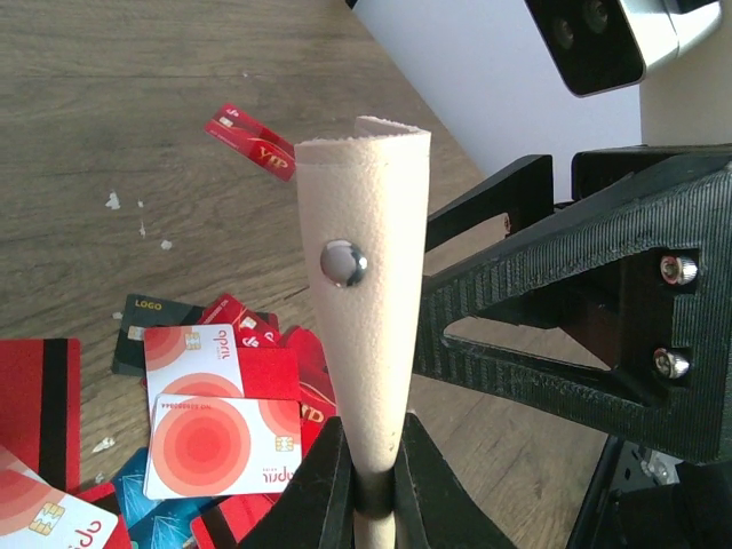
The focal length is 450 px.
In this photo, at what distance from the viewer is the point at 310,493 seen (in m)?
0.062

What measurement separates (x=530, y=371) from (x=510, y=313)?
69 mm

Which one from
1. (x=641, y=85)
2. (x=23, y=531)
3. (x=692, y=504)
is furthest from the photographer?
(x=692, y=504)

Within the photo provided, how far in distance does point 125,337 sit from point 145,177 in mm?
130

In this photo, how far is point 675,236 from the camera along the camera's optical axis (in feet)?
0.286

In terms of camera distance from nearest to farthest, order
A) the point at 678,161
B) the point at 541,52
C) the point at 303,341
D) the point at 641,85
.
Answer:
the point at 678,161 → the point at 641,85 → the point at 303,341 → the point at 541,52

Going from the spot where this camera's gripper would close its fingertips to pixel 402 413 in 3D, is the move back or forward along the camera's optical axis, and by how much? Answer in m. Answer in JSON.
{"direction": "back", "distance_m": 0.022}

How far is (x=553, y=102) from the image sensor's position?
2.028 ft

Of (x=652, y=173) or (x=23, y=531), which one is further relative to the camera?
(x=23, y=531)

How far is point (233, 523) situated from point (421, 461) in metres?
0.213

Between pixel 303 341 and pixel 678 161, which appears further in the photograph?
pixel 303 341

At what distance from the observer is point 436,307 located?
0.334 ft

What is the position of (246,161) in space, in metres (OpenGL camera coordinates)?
(-0.110, 0.103, -0.397)

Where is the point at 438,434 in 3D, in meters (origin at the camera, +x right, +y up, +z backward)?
(0.055, -0.125, -0.359)

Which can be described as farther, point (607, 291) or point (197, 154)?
point (197, 154)

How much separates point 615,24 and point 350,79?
0.513 m

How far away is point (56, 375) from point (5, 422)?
29 mm

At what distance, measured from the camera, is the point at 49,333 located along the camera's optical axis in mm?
243

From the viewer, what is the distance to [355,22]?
684 mm

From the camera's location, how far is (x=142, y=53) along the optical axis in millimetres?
394

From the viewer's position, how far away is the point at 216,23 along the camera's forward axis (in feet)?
1.575

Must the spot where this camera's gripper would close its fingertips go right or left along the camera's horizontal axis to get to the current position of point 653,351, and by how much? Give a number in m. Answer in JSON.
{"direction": "right", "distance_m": 0.063}

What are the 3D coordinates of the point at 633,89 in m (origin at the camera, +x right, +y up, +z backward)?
(0.331, 0.238, -0.559)

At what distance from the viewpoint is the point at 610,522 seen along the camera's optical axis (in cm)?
40.0

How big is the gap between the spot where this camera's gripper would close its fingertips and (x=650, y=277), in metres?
0.070

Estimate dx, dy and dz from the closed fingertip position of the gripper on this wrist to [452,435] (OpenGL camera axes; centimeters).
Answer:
(6.6, -9.4, -27.2)

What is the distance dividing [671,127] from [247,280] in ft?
0.902
